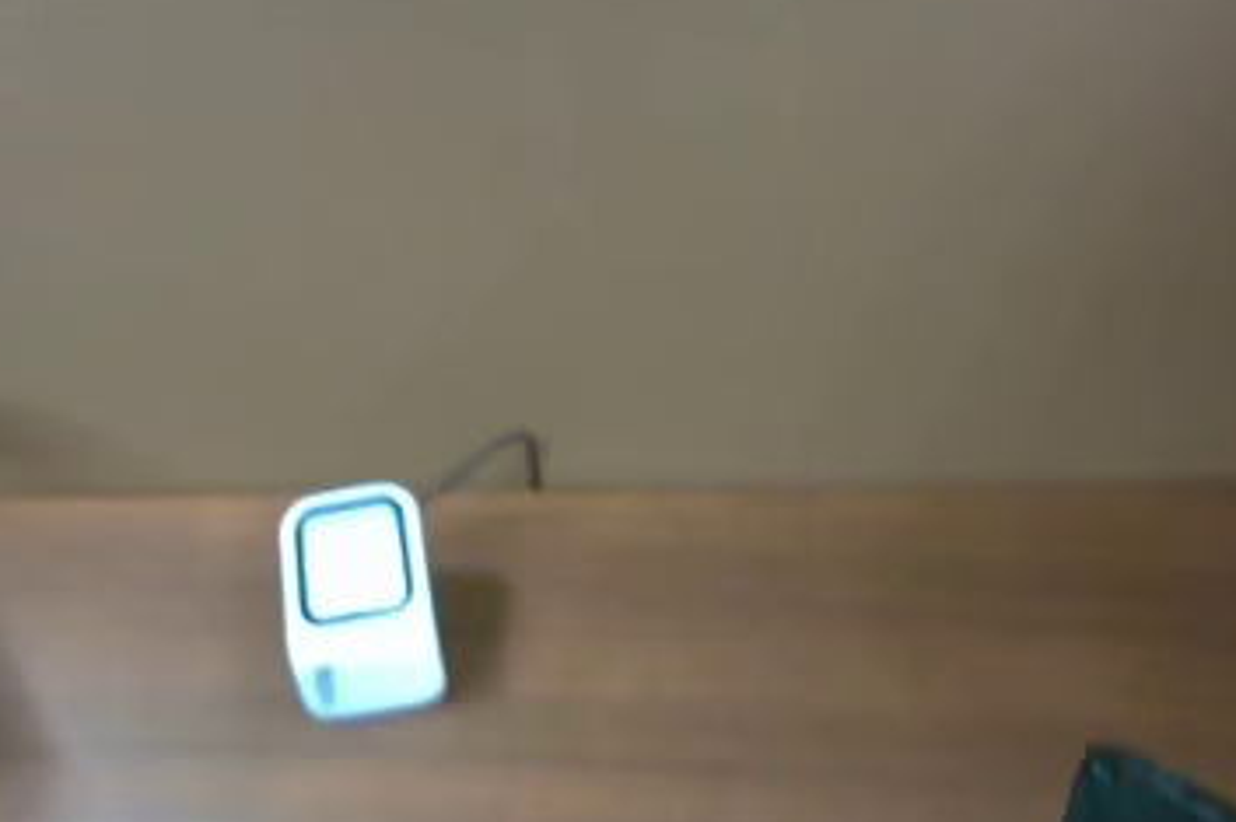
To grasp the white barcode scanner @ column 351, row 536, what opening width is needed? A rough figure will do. about 89 millimeters
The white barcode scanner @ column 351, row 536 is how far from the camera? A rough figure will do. about 722 millimeters
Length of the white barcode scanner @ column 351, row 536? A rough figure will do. about 143 millimeters
